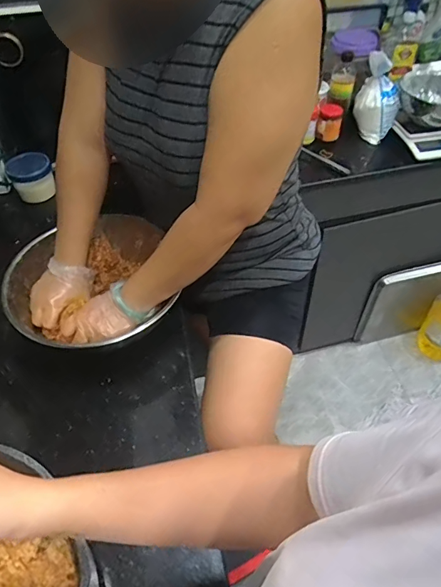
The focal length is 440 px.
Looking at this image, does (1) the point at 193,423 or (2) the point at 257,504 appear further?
(1) the point at 193,423

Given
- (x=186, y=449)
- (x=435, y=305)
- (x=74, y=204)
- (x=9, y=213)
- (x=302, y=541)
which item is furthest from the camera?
(x=435, y=305)

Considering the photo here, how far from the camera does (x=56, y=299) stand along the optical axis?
733 millimetres

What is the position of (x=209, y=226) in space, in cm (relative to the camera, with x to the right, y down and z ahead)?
(-1.6, -9.6, 62.5)

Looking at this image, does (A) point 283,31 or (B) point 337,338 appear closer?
(A) point 283,31

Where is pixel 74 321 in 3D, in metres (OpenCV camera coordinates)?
(-0.232, 0.045, 0.698)

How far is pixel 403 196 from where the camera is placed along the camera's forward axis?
4.242 feet

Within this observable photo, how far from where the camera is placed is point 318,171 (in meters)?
1.20

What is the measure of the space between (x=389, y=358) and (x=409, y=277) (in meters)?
0.35

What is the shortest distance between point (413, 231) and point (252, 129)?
91.6 cm

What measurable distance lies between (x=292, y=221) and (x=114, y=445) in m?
0.47

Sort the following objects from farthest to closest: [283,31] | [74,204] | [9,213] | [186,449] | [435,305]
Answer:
[435,305]
[9,213]
[74,204]
[186,449]
[283,31]

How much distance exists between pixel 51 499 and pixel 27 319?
1.534 feet

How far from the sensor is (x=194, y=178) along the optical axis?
62.3 centimetres

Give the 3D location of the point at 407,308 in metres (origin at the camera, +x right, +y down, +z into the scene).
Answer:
(0.687, 0.054, 1.607)

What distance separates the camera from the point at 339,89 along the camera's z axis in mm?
1171

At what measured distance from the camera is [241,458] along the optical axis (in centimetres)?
37.5

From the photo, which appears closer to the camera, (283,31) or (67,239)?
(283,31)

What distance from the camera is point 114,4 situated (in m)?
0.56

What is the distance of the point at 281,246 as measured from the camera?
2.578ft

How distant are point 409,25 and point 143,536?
4.907 ft

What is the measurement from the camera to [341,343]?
1719 millimetres

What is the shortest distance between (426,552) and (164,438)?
1.644 feet
